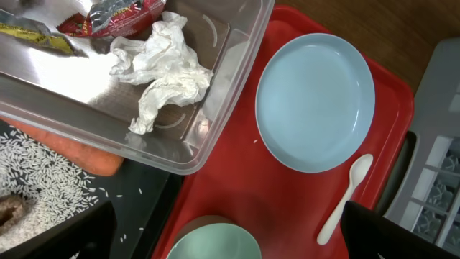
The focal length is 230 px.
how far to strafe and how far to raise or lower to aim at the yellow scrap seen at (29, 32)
About 16.7 centimetres left and 6.1 centimetres up.
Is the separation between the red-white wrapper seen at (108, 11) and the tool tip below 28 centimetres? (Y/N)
Y
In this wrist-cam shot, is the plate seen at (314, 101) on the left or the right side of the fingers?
Right.
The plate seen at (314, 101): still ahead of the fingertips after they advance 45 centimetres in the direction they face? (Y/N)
N
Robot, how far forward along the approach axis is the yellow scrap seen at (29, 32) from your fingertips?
The yellow scrap seen at (29, 32) is 13.8 centimetres ahead.
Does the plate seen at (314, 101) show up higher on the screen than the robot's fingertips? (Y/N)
Y.
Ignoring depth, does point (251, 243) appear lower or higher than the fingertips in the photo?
Point (251, 243) is lower in the photo.
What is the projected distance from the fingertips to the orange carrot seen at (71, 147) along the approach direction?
Approx. 12.4 centimetres.
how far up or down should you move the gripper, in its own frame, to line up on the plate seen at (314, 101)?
For the arm to point straight at the plate seen at (314, 101), its up/down shift in the gripper's own frame is 3.6 centimetres down.
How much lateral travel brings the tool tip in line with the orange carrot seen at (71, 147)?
About 15.4 centimetres left.
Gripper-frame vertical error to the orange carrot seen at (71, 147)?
In gripper coordinates, the vertical correction needed to align with the orange carrot seen at (71, 147) is 4.3 centimetres down.
